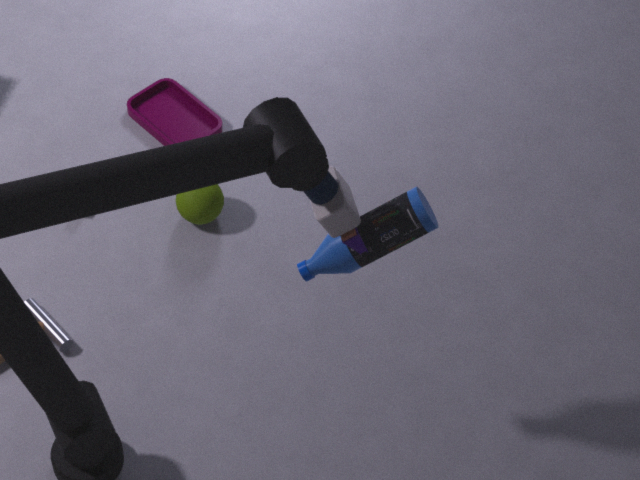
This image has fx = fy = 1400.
The tray at (x=172, y=113) and the bottle at (x=375, y=235) differ in depth, and the closer of them is the bottle.
Point (x=167, y=202) has a depth from the camera of 2.50 m.
The 3D distance between point (x=370, y=348) and the tray at (x=172, y=113) comes to 0.64 m.
Of point (x=148, y=182) and point (x=380, y=382), the one nearer the lens is point (x=148, y=182).
